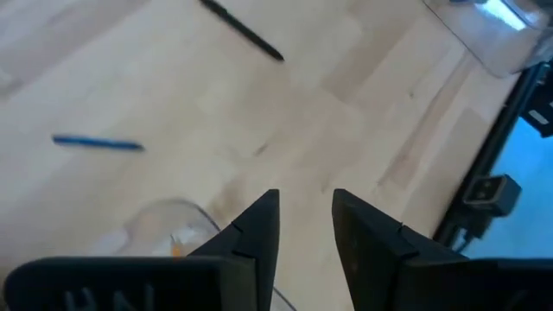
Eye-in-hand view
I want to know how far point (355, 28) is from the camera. around 421mm
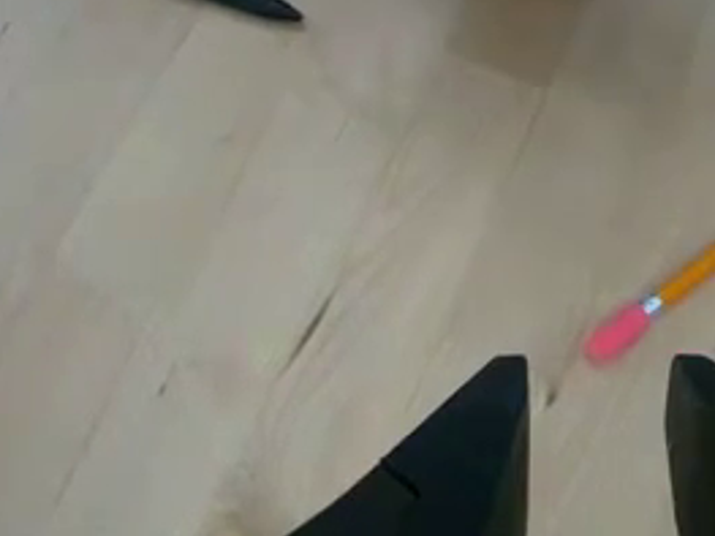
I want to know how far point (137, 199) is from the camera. around 345mm
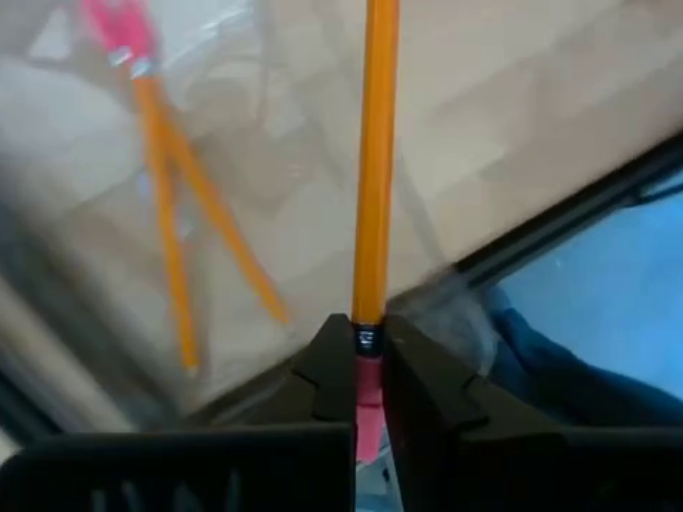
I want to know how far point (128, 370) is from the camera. around 270mm
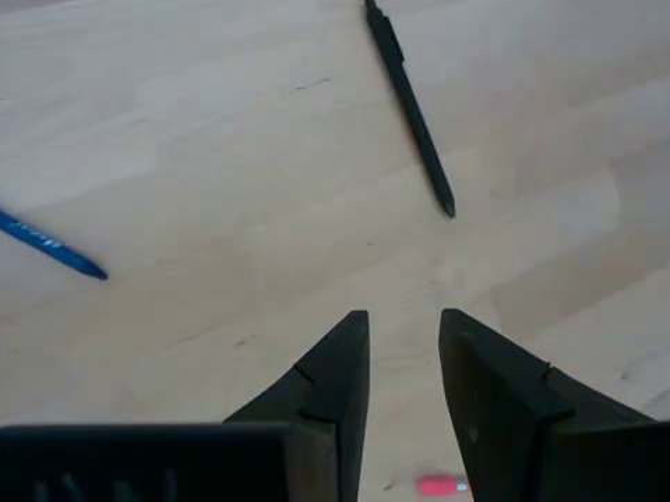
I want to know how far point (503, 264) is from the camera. around 306mm
